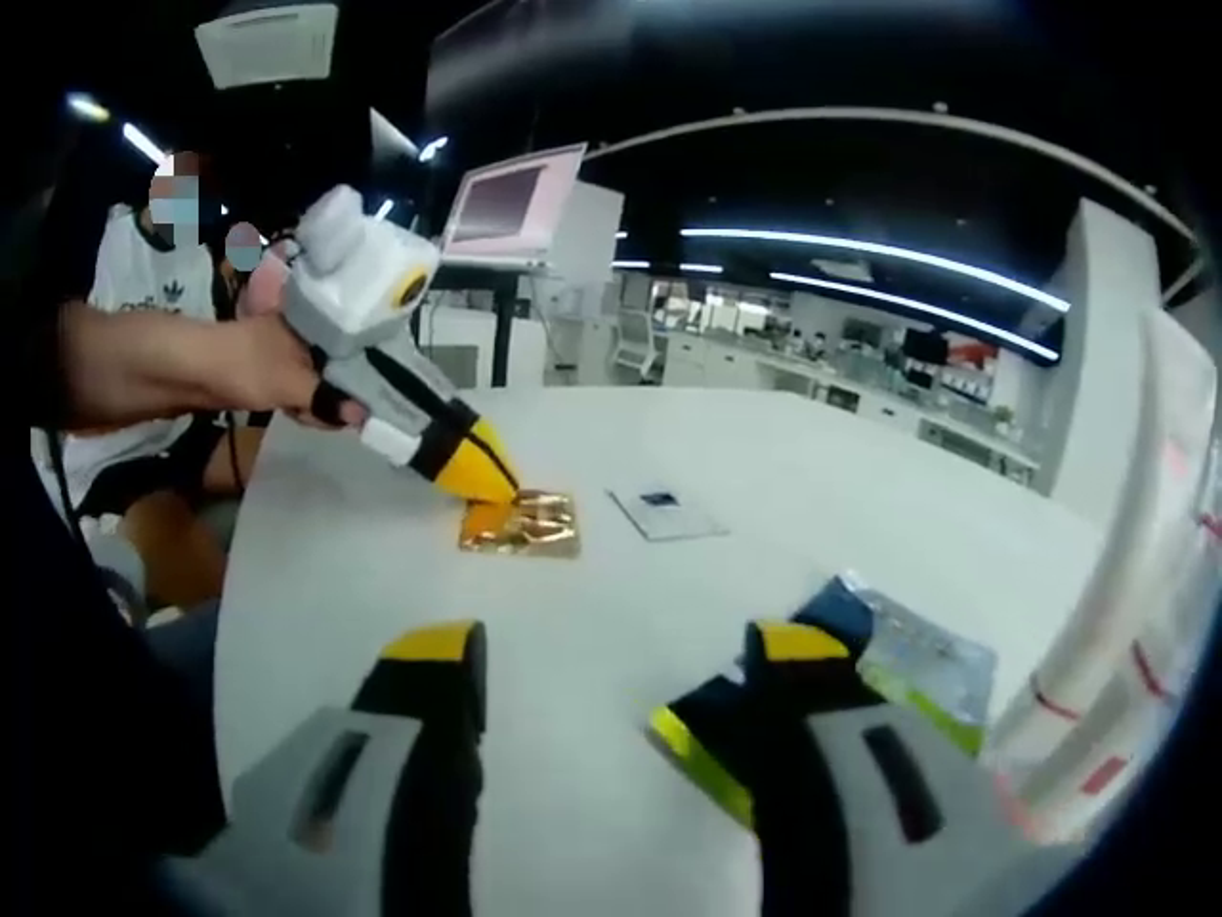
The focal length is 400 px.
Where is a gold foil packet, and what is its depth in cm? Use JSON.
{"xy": [537, 524], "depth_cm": 22.6}
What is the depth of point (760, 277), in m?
4.54
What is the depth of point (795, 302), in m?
4.37
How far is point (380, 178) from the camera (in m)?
1.02
